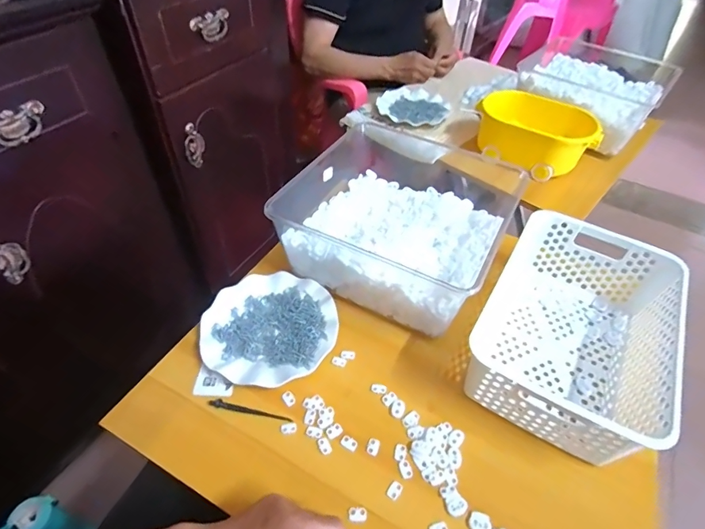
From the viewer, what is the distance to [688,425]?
1.717 m

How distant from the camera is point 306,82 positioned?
155.9cm

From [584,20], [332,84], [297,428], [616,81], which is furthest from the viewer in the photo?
[584,20]

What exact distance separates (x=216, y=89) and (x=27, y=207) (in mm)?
377

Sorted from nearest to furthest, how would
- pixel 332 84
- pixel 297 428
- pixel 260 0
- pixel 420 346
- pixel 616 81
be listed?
pixel 297 428 → pixel 420 346 → pixel 260 0 → pixel 616 81 → pixel 332 84

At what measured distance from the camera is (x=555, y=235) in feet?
2.060

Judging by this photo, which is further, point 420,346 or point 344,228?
point 344,228

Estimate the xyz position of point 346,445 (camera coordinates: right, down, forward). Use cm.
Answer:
(-0.7, 21.2, 48.3)

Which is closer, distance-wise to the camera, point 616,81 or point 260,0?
point 260,0

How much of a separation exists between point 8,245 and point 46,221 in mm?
66

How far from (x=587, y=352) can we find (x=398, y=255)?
0.299 m

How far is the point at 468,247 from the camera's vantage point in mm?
626

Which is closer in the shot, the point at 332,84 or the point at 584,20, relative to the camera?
the point at 332,84

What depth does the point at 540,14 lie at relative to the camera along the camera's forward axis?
2.054 meters

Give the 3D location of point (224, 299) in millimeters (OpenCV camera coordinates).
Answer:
(-187, 52, 602)

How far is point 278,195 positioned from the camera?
571 millimetres

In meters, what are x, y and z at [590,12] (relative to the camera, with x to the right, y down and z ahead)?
(1.225, -1.297, 2.124)

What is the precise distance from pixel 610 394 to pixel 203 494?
1.666 feet

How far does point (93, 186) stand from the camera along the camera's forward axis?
2.272 ft

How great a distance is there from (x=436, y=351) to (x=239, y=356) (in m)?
0.270

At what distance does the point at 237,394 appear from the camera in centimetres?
52.2

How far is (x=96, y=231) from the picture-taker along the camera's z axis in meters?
0.748

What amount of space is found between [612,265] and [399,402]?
0.380 meters
